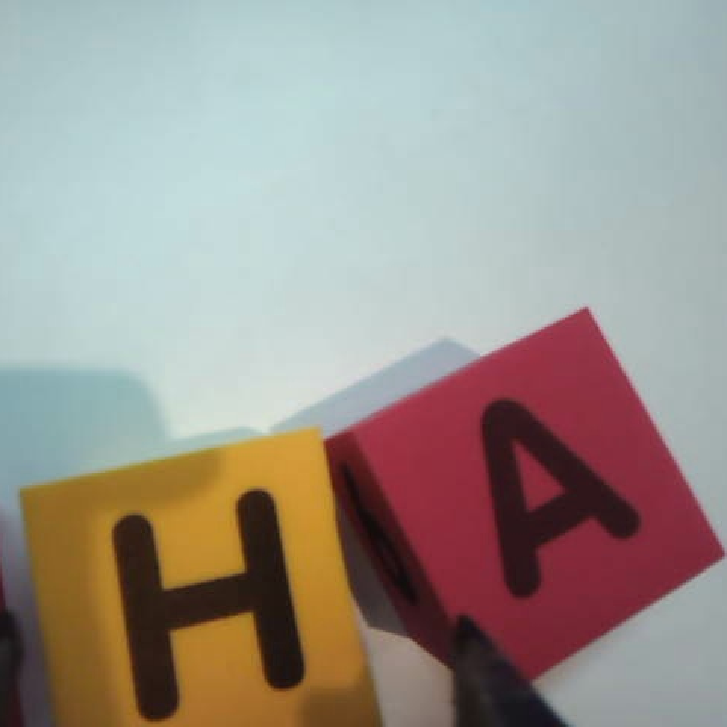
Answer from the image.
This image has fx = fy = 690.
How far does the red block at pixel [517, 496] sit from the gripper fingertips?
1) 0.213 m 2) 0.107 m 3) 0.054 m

3) 0.054 m

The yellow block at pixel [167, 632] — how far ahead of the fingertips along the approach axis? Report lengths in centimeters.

0.9 cm

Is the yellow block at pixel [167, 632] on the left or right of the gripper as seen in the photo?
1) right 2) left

2) left

